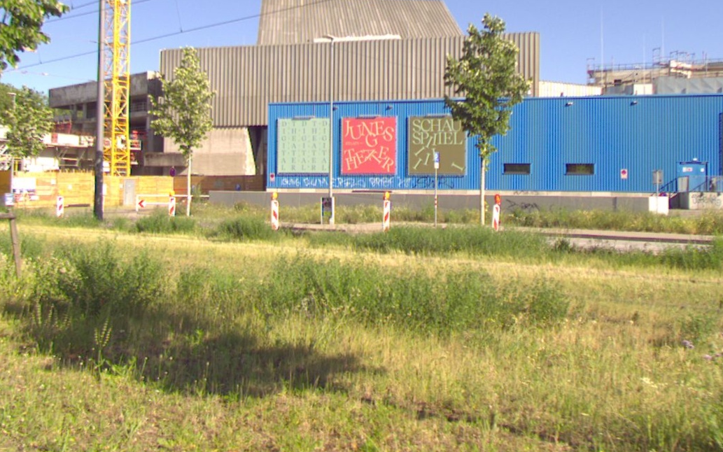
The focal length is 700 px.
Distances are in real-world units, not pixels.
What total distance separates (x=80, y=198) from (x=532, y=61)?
44393 mm

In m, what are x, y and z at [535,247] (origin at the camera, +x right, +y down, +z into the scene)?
(3.78, 0.44, 15.44)

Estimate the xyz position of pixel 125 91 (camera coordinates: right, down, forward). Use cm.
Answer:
(-2567, -1423, 7431)

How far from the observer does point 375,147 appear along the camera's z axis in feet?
176

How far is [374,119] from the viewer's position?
53.4 meters

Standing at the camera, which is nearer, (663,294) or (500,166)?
(663,294)

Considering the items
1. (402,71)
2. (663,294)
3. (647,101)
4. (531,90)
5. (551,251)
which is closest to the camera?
(663,294)

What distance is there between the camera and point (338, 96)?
74.3m

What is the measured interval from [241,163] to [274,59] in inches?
467

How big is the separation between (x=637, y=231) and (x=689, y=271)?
15.8 meters

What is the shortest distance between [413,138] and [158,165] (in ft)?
124

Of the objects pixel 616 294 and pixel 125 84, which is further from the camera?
pixel 125 84

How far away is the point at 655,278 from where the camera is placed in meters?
11.4

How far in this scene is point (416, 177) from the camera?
5286 cm

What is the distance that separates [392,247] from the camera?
1578 cm

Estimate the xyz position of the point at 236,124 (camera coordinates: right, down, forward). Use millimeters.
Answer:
(-13931, -11086, 77128)

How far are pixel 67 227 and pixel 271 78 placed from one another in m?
53.2

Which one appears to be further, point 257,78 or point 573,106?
point 257,78

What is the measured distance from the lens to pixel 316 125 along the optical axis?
54540 millimetres

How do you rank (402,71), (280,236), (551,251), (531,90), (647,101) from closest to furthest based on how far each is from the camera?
(551,251) < (531,90) < (280,236) < (647,101) < (402,71)

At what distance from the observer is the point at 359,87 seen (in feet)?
242

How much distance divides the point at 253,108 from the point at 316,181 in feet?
82.7

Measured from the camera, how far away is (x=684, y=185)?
47.1 m
